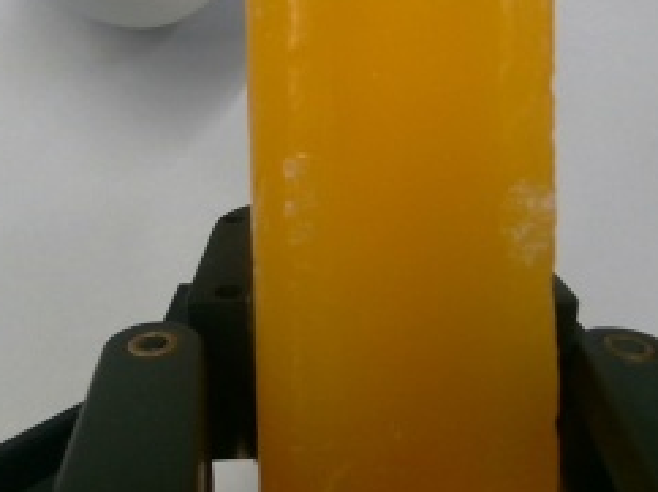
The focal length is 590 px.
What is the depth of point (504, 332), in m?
0.072
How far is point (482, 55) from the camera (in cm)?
7.0
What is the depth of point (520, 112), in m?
0.071
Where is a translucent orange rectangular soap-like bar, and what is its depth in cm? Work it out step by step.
Pixel: (403, 31)
Edge pixels: (255, 270), (549, 267)
Apparent size = √((549 − 255)² + (270 − 267)²) = 294 px
Physical size ≈ 3.6 cm
Distance = focal length × physical size ÷ apparent size = 590 × 3.6 ÷ 294 = 7.2 cm
